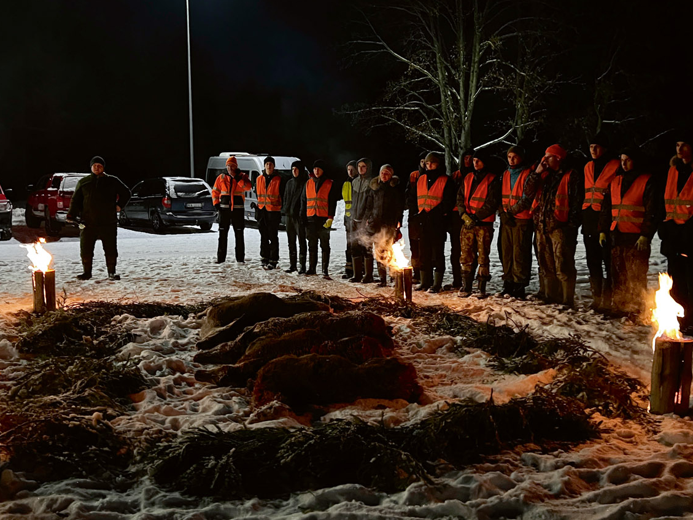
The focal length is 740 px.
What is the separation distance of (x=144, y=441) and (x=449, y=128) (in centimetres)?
1999

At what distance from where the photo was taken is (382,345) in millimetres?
6790

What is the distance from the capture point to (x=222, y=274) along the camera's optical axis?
12.1 m

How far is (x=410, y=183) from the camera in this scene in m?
11.5

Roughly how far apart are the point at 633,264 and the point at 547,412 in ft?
13.3

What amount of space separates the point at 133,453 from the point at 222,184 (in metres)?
9.10

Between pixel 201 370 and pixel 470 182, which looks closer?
pixel 201 370

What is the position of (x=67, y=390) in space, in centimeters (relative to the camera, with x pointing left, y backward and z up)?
(208, -541, -97)

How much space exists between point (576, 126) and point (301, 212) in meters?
15.0

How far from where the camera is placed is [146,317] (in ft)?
26.9

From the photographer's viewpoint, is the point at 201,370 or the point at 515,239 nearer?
the point at 201,370

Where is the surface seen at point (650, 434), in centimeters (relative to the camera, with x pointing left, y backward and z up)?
(-193, -489, -111)

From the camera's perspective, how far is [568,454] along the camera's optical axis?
456cm

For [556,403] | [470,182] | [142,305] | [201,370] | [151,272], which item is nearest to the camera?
[556,403]

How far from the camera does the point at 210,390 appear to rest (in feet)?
18.8

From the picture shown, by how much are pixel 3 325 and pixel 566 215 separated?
21.4 feet

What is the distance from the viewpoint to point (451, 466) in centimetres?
430

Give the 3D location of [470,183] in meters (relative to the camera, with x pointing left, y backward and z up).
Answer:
(-1.69, -10.25, 1.05)

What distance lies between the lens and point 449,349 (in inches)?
280

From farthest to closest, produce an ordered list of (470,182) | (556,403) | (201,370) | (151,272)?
(151,272), (470,182), (201,370), (556,403)

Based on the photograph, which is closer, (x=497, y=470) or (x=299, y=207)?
(x=497, y=470)

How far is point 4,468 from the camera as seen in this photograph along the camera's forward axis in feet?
13.1

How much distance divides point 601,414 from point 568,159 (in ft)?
16.5
